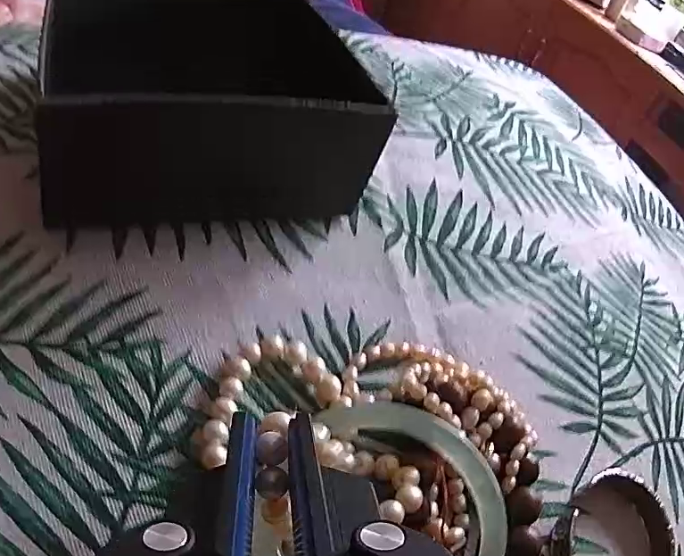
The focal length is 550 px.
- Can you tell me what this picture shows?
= A gripper reaches into a tangle of beaded jewellery on a leaf-patterned cloth.
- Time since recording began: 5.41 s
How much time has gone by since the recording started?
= 5.41 seconds have passed since the recording began.
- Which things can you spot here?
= Open black box, bead strings, pale green bangle, leaf-print cloth, gripper jaws
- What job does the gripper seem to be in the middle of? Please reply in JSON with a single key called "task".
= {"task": "picking up beaded jewellery"}
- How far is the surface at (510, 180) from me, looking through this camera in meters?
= 0.315
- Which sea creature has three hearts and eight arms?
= An octopus
